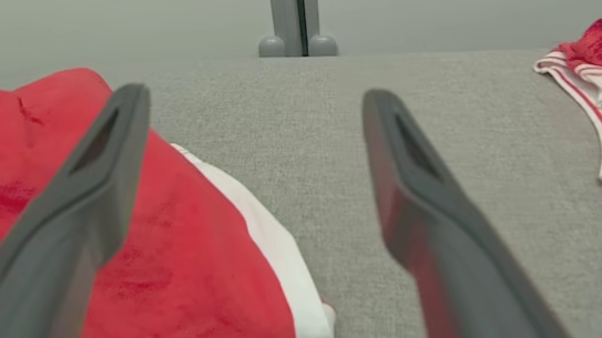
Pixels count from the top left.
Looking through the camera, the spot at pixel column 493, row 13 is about 68 cm away.
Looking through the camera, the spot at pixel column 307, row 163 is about 32 cm away.
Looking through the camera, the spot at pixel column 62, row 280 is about 7 cm away.
